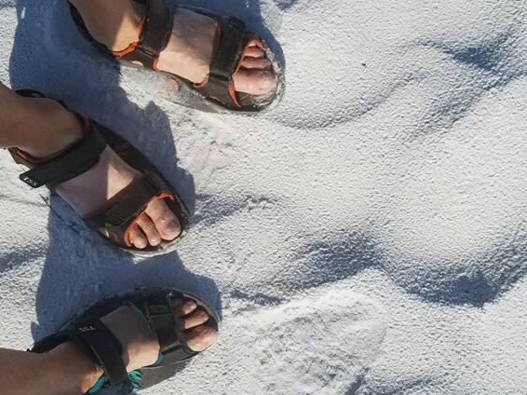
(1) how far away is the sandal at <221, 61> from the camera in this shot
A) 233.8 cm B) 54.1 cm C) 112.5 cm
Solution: C
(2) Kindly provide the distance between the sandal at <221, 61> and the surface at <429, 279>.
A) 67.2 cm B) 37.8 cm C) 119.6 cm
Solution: B
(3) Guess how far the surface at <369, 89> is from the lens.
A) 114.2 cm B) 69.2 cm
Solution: A
